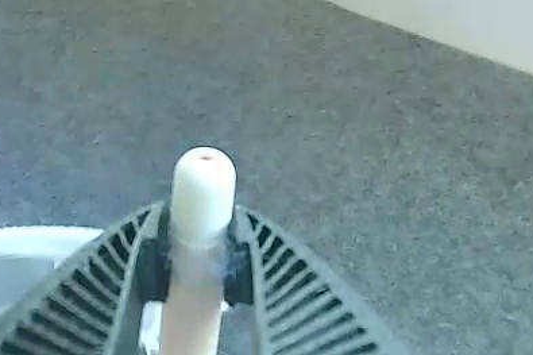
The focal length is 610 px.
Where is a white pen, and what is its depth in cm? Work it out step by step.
Location: (193, 281)
Endpoints: (169, 287), (223, 293)
Size in pixels = √((223 - 169)² + (293 - 287)²) = 54 px
Actual size ≈ 1.1 cm
Distance from the camera = focal length × actual size / size in pixels = 610 × 1.1 / 54 = 12.4 cm
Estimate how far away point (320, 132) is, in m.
0.46
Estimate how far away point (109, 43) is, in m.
0.55
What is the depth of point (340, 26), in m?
0.53
